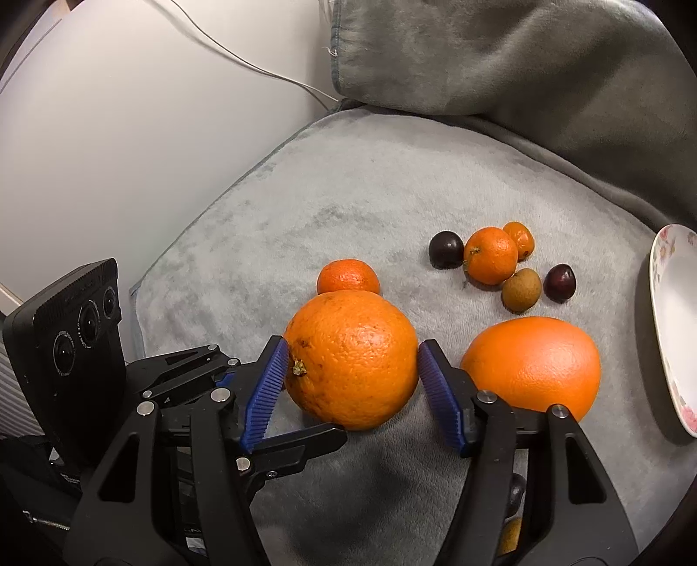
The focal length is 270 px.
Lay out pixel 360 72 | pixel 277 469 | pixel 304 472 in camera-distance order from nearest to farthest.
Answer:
pixel 277 469
pixel 304 472
pixel 360 72

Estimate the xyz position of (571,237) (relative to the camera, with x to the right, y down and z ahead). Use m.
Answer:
(0.174, -0.029, 0.157)

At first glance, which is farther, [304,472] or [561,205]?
[561,205]

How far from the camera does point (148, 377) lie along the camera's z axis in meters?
0.126

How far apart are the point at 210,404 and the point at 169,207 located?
31.9cm

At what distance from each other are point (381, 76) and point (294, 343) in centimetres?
32.2

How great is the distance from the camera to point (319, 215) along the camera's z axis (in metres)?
0.241

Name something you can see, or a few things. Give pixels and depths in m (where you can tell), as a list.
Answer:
- mandarin [347, 277]: 0.161 m
- grey plush blanket [349, 196]: 0.245 m
- flowered plate [671, 331]

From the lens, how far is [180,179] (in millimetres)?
279

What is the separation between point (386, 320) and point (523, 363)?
0.208ft

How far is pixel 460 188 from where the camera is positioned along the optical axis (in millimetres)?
212

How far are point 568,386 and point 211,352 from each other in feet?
0.670

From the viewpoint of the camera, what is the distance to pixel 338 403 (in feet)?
0.341

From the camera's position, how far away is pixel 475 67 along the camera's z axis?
181mm

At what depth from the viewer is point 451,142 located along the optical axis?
9.74 inches

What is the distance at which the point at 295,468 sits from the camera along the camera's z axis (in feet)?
0.295

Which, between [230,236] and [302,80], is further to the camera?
[302,80]

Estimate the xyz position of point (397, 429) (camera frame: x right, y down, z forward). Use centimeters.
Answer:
(2.6, 8.7, 13.2)
